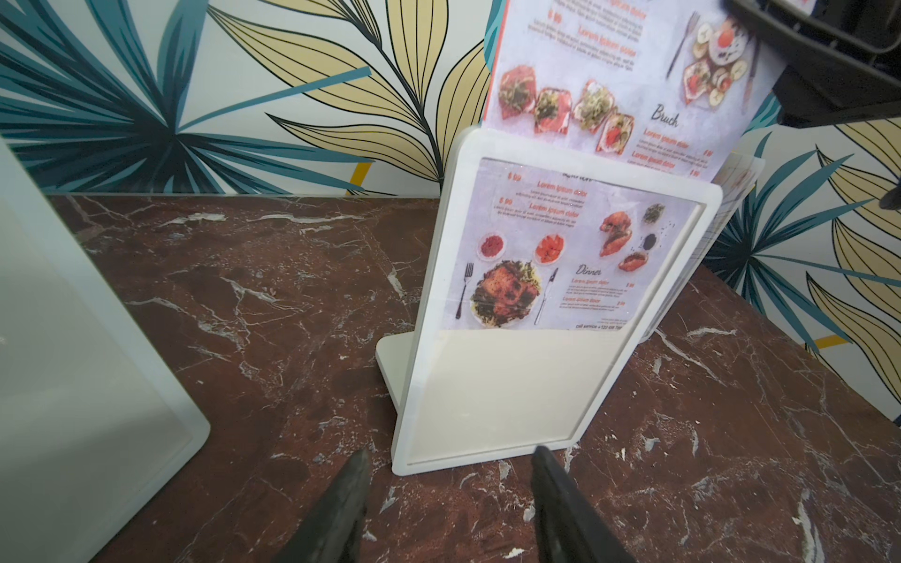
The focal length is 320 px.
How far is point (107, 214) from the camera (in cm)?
30.8
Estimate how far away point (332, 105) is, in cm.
39.2
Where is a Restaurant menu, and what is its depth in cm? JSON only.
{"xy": [568, 241], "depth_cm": 16.9}
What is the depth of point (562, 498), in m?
0.072
